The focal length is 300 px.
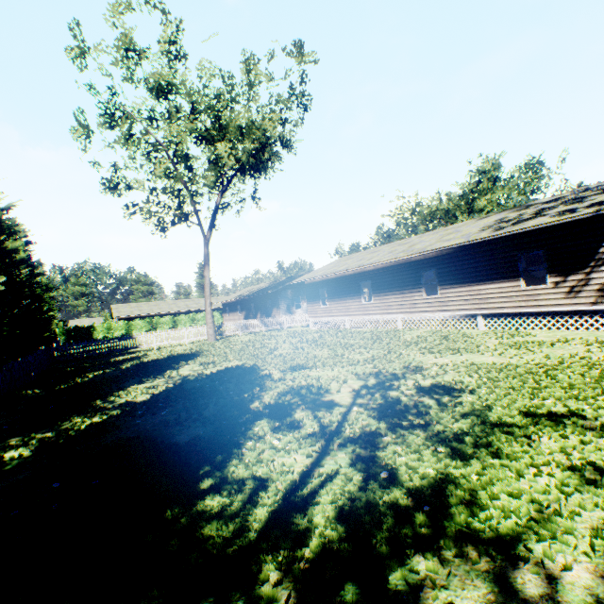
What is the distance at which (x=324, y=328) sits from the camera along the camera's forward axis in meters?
26.2

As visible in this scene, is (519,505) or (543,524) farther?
(519,505)

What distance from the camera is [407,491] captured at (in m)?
3.33

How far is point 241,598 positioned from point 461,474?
8.50 feet

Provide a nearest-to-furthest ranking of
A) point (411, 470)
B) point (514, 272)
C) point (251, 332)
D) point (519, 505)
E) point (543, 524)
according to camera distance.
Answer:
point (543, 524) → point (519, 505) → point (411, 470) → point (514, 272) → point (251, 332)

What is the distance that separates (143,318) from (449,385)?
52.1 metres

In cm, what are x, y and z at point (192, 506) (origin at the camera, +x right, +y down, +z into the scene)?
(-126, 234, 346)

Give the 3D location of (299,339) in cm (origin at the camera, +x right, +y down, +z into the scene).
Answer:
(-16, 247, 2005)

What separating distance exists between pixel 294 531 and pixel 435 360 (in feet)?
26.8

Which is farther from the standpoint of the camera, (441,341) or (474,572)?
(441,341)

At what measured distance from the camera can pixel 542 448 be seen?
4.03 metres

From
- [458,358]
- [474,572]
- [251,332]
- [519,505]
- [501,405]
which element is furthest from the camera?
[251,332]

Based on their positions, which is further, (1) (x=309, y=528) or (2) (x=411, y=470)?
(2) (x=411, y=470)

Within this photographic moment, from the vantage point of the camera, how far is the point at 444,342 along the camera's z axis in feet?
42.9

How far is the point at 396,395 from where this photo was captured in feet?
22.3

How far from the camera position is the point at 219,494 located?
3.69m

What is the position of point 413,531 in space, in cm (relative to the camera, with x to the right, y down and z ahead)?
(100, 206, 271)

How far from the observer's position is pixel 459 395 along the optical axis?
6.40 m

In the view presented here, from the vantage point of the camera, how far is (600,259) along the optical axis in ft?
37.4

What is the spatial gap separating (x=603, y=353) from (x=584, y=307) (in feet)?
15.3

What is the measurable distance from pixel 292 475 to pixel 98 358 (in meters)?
23.1

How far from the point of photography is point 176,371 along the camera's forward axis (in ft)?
41.1

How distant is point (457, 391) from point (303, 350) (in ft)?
27.5
